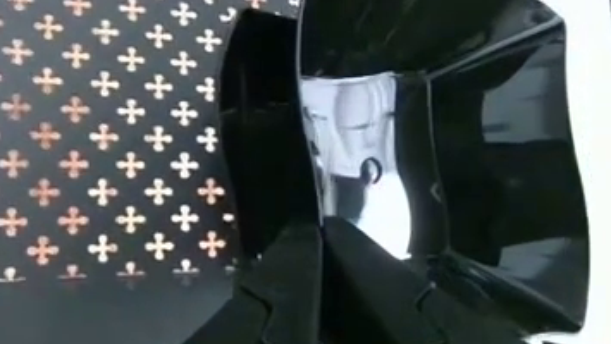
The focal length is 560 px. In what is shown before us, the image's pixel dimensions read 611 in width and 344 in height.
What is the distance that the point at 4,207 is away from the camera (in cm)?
14.6

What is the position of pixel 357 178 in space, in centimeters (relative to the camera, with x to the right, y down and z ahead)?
(1.4, 0.2, 15.6)

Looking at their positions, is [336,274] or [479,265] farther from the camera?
[479,265]

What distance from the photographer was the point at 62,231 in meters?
0.152

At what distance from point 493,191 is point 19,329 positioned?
0.133 meters

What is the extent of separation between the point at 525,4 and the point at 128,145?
0.117 m

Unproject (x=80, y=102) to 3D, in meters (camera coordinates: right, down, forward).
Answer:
(-0.065, -0.020, 0.156)

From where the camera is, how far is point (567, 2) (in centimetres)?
159.9

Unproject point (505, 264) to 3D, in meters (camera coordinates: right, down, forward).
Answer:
(0.053, 0.024, 0.153)

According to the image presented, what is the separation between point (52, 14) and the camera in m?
0.155

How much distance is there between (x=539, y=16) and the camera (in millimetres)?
148

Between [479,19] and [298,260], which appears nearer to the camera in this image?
[298,260]

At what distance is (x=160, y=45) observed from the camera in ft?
0.549

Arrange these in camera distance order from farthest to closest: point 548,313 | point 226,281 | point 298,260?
point 226,281 → point 548,313 → point 298,260

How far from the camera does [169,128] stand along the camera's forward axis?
16.6cm

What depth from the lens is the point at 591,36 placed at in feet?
5.327

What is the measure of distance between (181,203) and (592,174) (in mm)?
1624

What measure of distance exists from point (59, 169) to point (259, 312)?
10.8 cm

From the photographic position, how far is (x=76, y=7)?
15.8 cm

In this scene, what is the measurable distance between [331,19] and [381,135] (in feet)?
0.117

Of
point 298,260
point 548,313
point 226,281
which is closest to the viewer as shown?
point 298,260

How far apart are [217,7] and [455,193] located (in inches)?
3.67

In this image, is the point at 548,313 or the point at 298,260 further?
the point at 548,313
